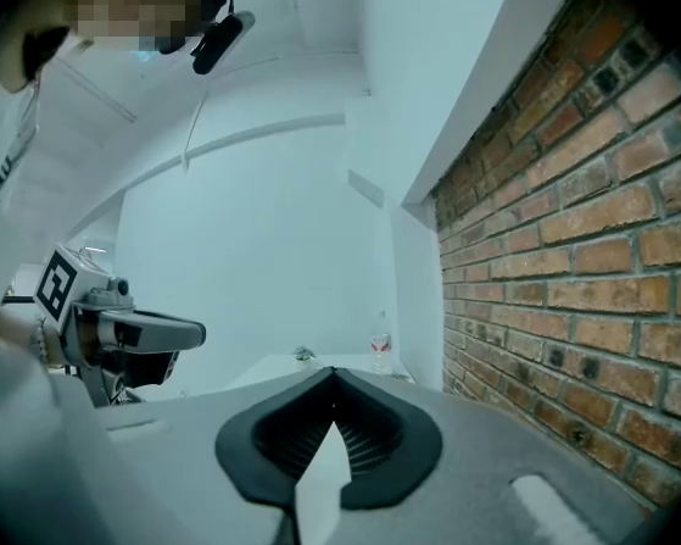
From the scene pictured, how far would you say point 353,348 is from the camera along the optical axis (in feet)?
2.84

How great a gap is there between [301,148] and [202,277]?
3.263 feet

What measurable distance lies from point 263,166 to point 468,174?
3.526ft

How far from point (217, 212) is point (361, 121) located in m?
0.99

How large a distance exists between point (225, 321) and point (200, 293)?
0.26m

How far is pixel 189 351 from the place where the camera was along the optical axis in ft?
3.06

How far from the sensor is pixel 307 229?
0.95 meters

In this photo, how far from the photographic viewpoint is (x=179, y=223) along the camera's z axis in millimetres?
1025

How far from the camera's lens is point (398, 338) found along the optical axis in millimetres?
731

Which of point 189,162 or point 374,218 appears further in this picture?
point 189,162

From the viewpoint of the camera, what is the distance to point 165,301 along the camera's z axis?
98.1cm

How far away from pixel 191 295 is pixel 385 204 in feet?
4.08

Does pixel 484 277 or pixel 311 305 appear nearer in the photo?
pixel 484 277

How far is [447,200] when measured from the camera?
630 mm

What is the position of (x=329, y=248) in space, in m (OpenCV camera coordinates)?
(-0.055, -0.124, 0.929)

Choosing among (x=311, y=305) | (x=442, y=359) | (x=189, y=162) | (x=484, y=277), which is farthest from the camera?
(x=189, y=162)

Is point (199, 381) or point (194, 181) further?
point (194, 181)

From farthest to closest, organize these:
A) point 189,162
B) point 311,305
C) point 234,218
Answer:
point 189,162, point 234,218, point 311,305

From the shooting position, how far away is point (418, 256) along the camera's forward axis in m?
0.76

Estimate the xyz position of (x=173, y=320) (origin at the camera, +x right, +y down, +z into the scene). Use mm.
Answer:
(-164, 45, 140)

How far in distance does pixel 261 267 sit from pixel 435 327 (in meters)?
0.90

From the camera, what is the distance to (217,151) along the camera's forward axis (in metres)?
1.06

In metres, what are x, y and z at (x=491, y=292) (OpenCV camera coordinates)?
(0.412, 0.049, 0.427)
